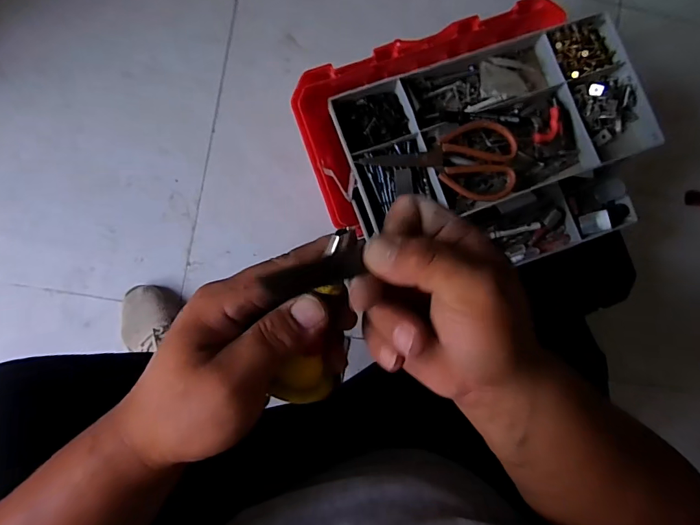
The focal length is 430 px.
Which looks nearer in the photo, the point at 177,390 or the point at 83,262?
the point at 177,390

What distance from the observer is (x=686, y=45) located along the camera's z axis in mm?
1066

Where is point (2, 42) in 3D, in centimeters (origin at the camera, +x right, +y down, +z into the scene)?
(-65.5, -41.6, 80.3)

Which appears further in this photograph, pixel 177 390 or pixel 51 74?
pixel 51 74

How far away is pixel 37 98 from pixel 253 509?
863 mm

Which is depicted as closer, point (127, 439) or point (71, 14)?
point (127, 439)

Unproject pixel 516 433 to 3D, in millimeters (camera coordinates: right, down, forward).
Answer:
(105, 107, 267)

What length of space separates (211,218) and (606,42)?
0.703 metres

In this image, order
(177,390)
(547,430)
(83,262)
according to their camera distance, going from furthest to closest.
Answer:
(83,262) → (547,430) → (177,390)

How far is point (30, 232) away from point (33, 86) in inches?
10.96

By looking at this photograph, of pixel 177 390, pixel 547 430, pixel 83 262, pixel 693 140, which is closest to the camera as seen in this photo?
pixel 177 390

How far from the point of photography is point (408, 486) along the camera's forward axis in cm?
35.5

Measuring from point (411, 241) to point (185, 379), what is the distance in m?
0.134

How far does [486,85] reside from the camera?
0.577 meters

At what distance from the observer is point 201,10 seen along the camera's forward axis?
0.836 m

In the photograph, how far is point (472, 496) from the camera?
421 millimetres

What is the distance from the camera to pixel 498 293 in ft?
0.704

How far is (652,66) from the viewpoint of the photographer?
114.2 centimetres

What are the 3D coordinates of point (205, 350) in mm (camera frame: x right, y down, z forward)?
(-73, 44, 213)

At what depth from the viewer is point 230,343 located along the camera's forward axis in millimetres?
220

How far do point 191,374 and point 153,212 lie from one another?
0.686 metres

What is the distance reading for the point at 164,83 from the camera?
830 mm

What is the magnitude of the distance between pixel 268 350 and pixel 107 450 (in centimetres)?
9.7
